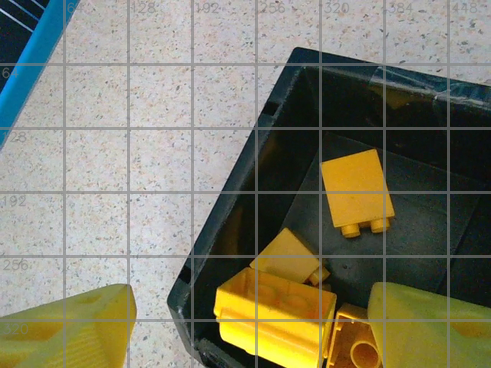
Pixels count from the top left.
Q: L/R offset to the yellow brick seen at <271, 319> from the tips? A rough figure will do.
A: 9 millimeters to the right.
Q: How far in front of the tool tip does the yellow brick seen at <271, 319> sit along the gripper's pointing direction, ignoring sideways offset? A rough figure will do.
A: Around 17 millimeters.
